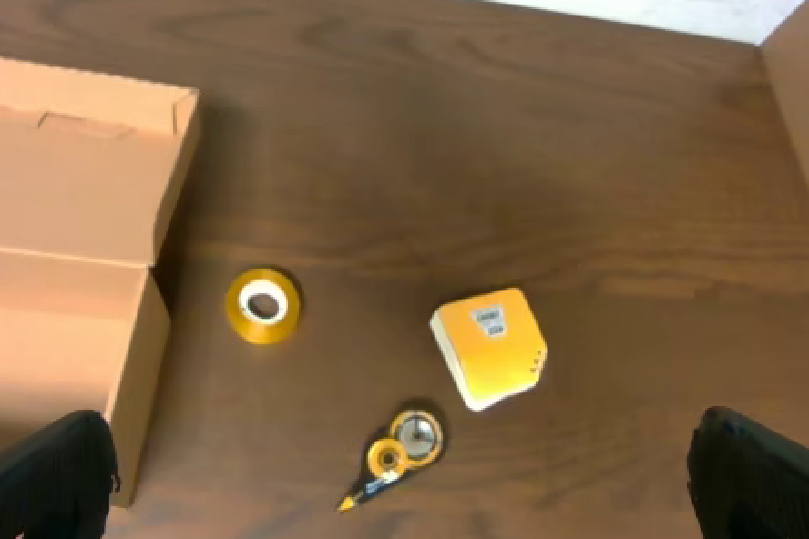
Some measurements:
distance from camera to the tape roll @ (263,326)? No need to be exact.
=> 0.44 m
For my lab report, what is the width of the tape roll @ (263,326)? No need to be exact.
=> 0.05 m
